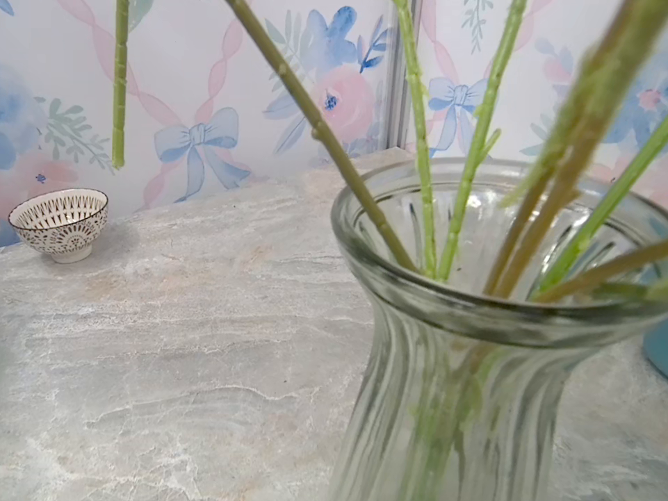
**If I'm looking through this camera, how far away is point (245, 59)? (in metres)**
0.726 m

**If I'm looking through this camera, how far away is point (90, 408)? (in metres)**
0.346 m

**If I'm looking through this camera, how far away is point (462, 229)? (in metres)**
0.187 m

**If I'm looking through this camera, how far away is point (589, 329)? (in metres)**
0.113 m

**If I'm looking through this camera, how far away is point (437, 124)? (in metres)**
0.872 m

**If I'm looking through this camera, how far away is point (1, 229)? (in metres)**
0.605 m

